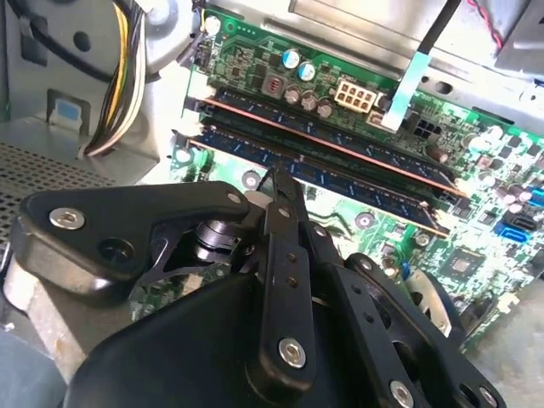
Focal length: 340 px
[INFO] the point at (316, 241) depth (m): 0.115
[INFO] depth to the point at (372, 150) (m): 0.171
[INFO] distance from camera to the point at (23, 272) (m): 0.067
